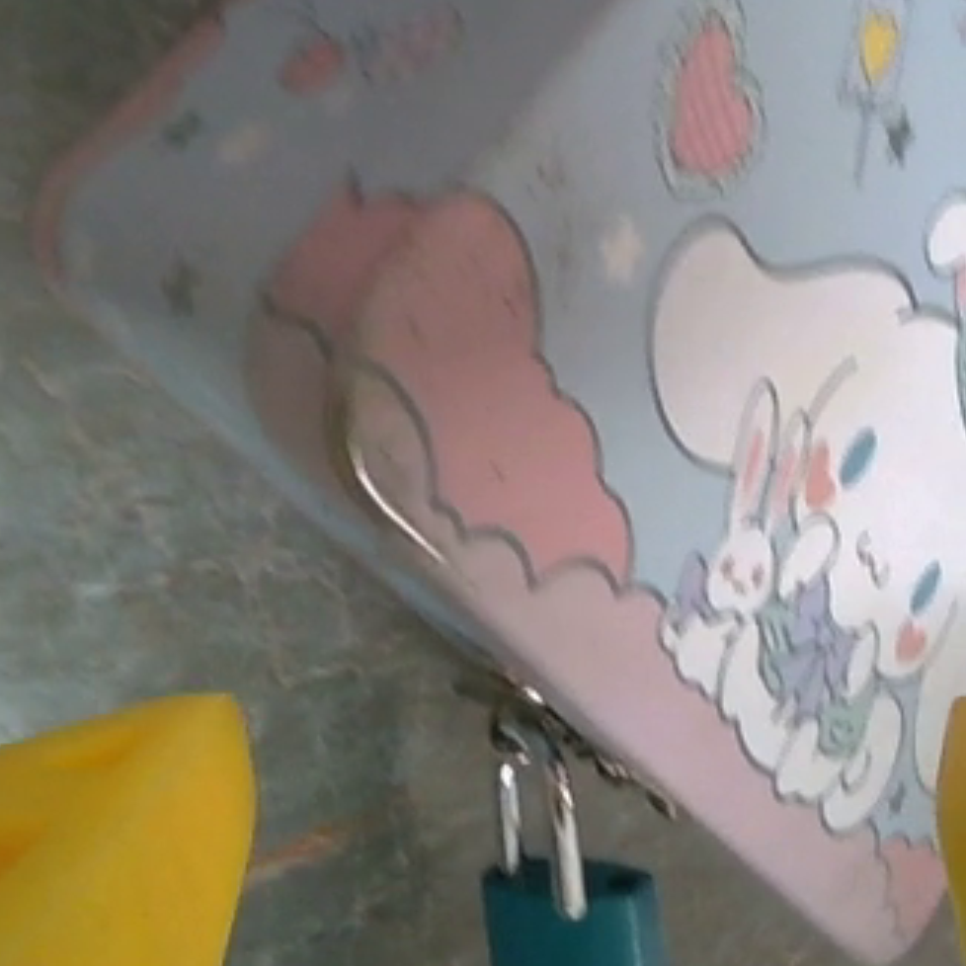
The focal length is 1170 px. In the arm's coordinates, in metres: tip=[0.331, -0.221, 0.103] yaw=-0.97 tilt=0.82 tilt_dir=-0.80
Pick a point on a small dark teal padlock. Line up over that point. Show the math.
Small dark teal padlock: pixel (576, 937)
Going straight down, the gripper lands at: (95, 436)
Offset right in the image: about 0.029 m
Offset up in the image: about -0.066 m
Image right, in the arm's axes = (cos(yaw), sin(yaw)) = (cos(-0.97), sin(-0.97)) = (0.565, -0.825)
Image up, in the arm's axes = (-sin(yaw), cos(yaw)) = (0.825, 0.565)
Move = offset right * image right + offset up * image up = 0.029 * (0.565, -0.825) + (-0.066) * (0.825, 0.565) = (-0.038, -0.061) m
Target = tip + move = (0.331, -0.221) + (-0.038, -0.061) = (0.293, -0.282) m
Distance to move = sqrt((-0.038)^2 + (-0.061)^2) = 0.072 m
Lined up already (within 0.02 m)? 0.072 >= 0.02, so no
